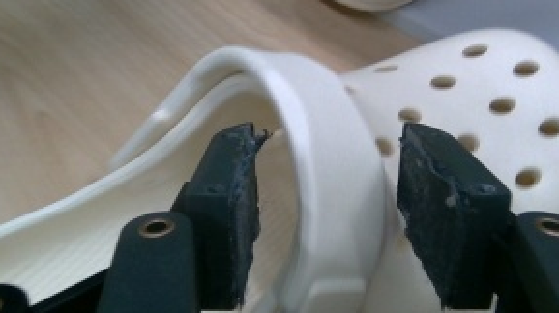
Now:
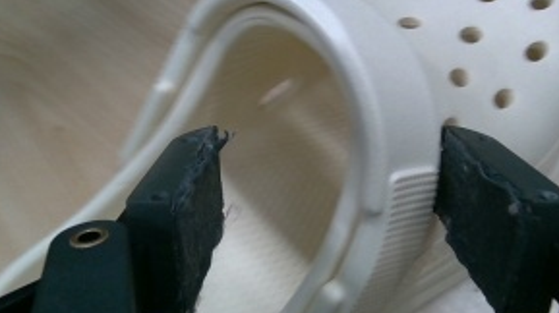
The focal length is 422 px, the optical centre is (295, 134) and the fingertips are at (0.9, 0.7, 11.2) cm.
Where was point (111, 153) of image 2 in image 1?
[91, 142]
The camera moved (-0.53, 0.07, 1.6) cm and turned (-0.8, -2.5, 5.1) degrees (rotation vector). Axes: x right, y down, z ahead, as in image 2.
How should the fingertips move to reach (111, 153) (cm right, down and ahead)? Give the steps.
In image 1: (91, 142)
Lens distortion: small
With the camera's turn undone = (91, 142) rotated by (0.8, 2.5, -5.1) degrees = (115, 153)
Parallax in x = 115 - 111 = 4 px, too small to triangulate
Estimated depth ≈ 21.2 cm
Right of the camera = (x - centre x) · depth / focal length = (111 - 295) · 21.2 / 422 = -9.2 cm
Down from the camera = (y - centre y) · depth / focal length = (153 - 134) · 21.2 / 422 = 1.0 cm
From the fingertips = (right, down, depth) - fingertips = (-9.2, 1.0, 21.2) - (0.9, 0.7, 11.2) = (-10.1, 0.3, 10.0) cm
Would closing now pinch that exact spot? no
